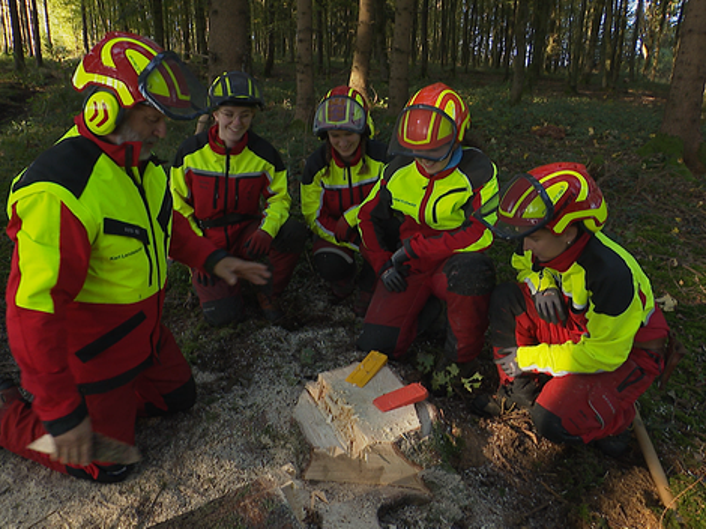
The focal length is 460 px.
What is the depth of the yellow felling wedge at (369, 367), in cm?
281.6
